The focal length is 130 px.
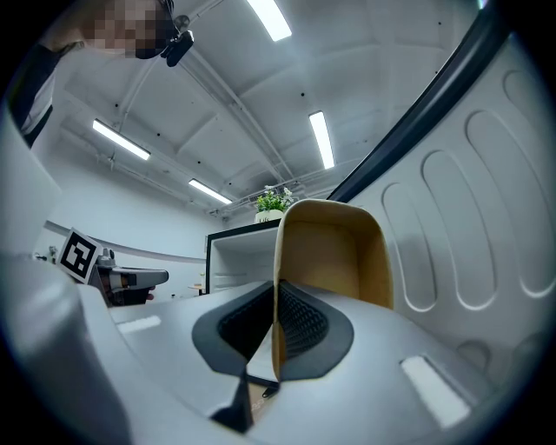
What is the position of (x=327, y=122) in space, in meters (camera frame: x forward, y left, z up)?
(2.272, -1.028, 2.007)

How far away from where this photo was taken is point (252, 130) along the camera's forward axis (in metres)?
2.23

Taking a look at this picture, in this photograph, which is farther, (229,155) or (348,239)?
(229,155)

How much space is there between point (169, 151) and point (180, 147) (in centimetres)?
24.3

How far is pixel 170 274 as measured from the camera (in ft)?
9.11

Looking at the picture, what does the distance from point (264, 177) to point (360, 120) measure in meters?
2.71

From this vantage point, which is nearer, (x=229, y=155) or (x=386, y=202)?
(x=386, y=202)

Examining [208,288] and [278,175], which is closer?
[208,288]

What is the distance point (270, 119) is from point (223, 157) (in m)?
1.34

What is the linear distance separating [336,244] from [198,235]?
449.9cm

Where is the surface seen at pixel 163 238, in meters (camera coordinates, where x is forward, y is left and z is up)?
(2.818, 3.042, -0.505)

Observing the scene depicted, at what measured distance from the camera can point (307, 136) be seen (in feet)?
8.36

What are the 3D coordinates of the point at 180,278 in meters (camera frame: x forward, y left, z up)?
(2.979, 2.733, -1.645)

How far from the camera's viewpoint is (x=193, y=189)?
3.29 metres

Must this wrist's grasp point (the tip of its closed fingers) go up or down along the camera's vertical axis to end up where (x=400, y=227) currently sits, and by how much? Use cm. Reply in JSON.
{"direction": "up", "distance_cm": 4.4}

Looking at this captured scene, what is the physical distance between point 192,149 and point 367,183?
10.824 feet

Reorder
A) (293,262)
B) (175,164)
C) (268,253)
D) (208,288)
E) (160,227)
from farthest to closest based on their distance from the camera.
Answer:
(160,227) > (175,164) > (268,253) > (208,288) > (293,262)

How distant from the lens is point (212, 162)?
9.083ft

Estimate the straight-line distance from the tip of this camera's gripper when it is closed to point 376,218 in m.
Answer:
0.16

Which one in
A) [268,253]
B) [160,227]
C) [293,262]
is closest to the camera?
[293,262]

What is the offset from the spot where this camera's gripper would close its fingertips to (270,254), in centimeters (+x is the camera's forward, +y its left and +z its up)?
(43.7, 2.6, -9.4)

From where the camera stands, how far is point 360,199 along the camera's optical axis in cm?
18.4

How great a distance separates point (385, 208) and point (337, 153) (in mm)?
3623

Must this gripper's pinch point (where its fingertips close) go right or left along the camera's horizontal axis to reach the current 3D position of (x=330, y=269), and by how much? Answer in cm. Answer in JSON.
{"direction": "right", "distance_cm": 6.8}

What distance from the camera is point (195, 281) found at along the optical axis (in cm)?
335.9

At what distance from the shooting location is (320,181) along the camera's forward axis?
335.0cm

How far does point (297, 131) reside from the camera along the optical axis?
243.5 cm
